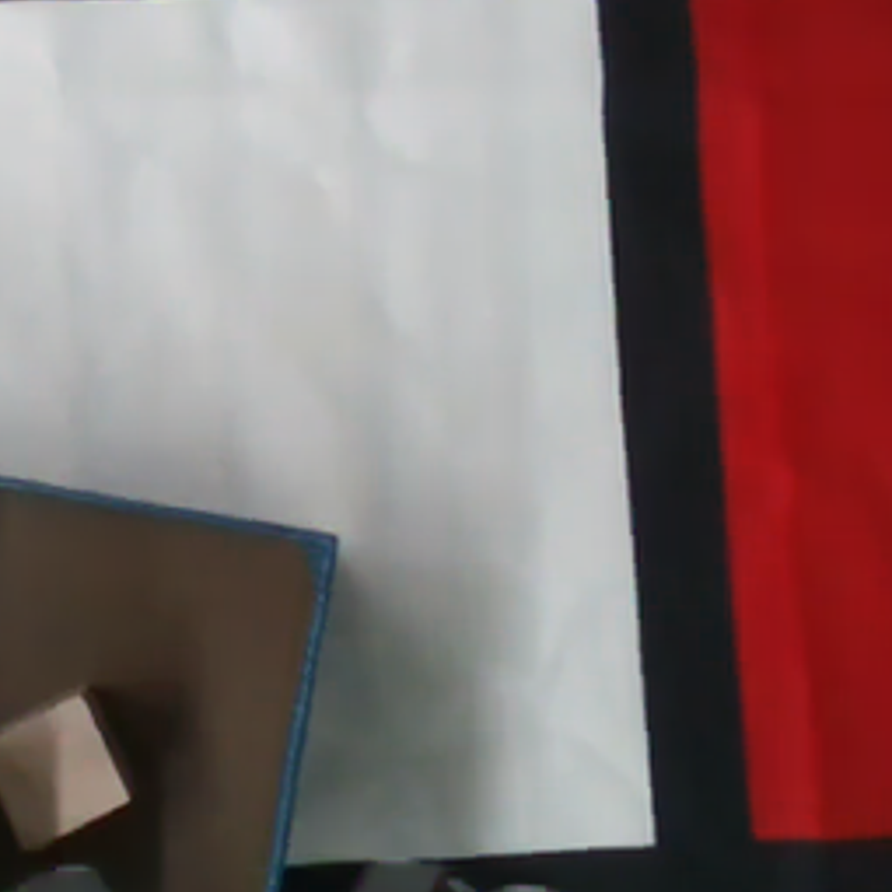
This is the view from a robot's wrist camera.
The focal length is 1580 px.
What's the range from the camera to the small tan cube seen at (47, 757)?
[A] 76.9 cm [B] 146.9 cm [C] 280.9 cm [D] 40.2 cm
[D]
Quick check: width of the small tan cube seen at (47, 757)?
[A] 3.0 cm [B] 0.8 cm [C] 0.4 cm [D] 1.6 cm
[A]
